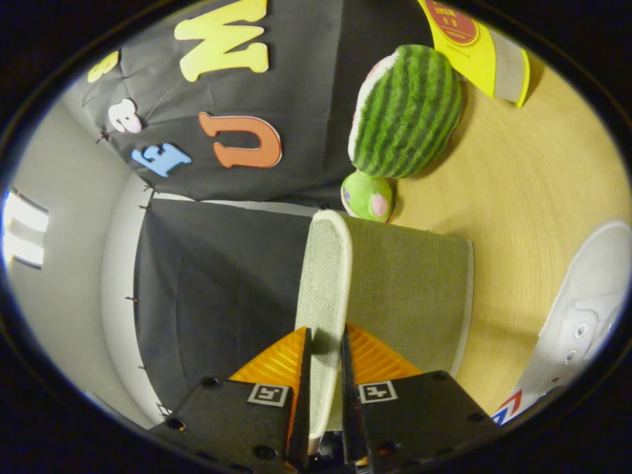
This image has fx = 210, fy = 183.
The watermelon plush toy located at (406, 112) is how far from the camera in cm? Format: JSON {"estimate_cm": 19.5}
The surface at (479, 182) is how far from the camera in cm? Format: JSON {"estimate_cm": 18.2}
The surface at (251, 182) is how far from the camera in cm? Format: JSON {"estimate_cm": 96.8}
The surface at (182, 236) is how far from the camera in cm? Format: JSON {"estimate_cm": 111.1}
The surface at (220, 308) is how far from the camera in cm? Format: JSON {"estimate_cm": 102.7}
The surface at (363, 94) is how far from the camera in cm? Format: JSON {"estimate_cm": 21.3}
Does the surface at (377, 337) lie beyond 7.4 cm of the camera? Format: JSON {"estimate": true}
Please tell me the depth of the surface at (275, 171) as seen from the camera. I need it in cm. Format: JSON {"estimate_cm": 85.0}
